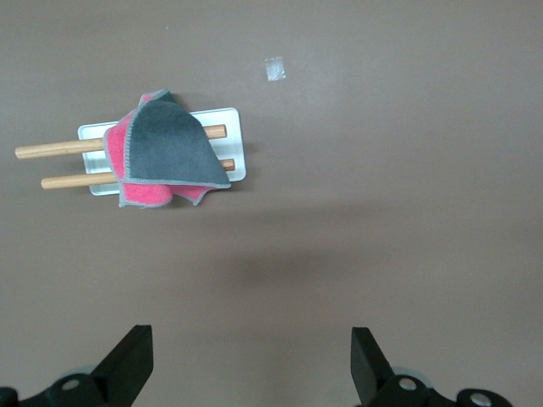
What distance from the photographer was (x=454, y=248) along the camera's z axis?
0.515 m

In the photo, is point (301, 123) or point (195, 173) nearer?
point (195, 173)

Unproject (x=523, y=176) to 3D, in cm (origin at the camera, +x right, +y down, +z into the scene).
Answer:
(37.3, -4.0, 49.0)

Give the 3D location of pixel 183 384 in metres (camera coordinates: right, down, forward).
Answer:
(-0.152, 0.313, 0.578)

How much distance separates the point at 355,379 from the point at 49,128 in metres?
0.550

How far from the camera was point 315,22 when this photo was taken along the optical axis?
46.2 centimetres

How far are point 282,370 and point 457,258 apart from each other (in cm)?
33.9

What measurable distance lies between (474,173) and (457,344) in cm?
28.4

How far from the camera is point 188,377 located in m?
0.575

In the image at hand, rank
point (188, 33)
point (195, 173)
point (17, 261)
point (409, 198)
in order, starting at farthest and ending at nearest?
1. point (17, 261)
2. point (409, 198)
3. point (188, 33)
4. point (195, 173)

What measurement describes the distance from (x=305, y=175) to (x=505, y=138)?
0.294 meters

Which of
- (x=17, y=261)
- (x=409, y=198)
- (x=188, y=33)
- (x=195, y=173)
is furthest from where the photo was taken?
(x=17, y=261)

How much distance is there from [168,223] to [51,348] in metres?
0.311

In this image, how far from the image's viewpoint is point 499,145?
1.586 feet

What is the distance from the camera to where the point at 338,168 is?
49.9cm

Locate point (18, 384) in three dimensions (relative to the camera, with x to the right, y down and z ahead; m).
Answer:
(-0.444, 0.317, 0.590)

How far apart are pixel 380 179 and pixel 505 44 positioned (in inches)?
9.69

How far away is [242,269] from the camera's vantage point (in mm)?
534

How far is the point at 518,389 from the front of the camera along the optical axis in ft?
1.827

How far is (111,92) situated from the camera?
19.30 inches

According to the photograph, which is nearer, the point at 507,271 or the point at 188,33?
the point at 188,33

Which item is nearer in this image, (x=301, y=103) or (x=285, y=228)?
(x=301, y=103)

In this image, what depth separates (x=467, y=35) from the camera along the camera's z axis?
457mm
